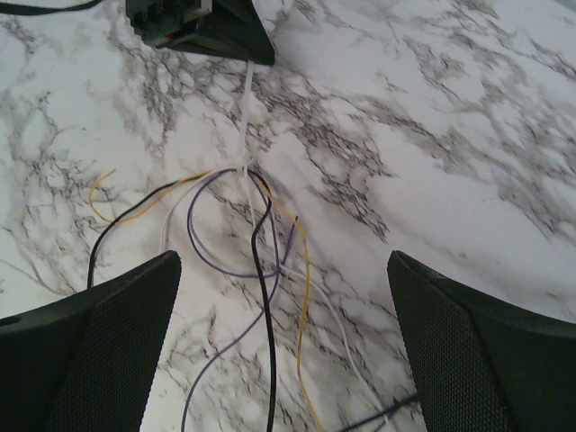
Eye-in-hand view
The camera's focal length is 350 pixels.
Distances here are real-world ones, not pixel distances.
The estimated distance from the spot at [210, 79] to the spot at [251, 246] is 17.3 centimetres.
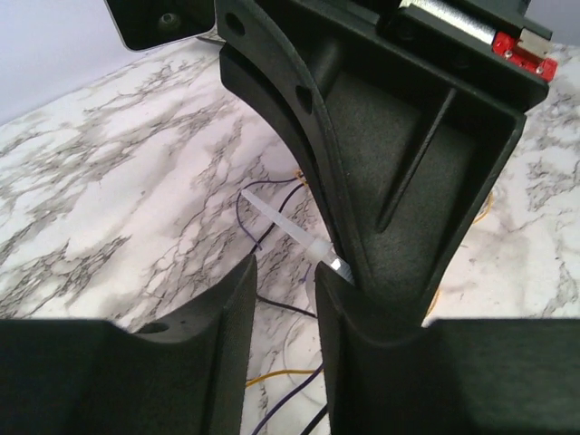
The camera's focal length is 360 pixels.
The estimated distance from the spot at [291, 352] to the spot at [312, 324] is 2.3 centimetres.
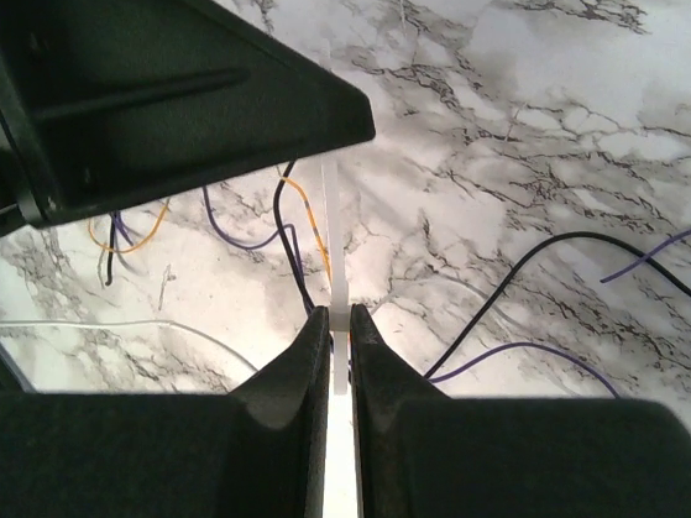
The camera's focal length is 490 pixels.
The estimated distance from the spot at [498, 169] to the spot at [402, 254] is 6.4 centimetres.
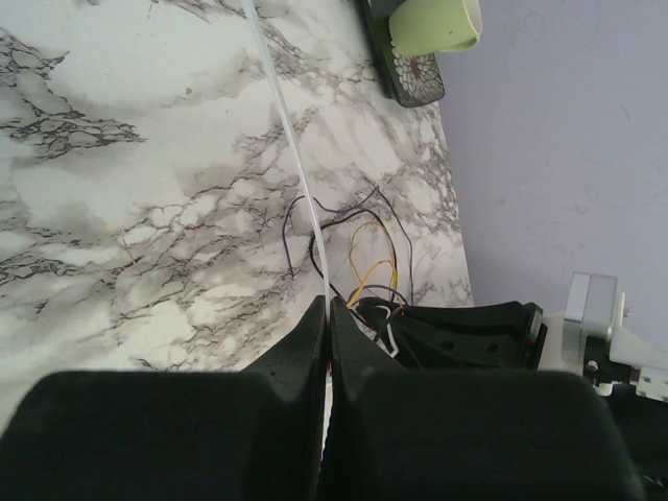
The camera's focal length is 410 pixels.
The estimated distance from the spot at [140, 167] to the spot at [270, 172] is 11.5 centimetres.
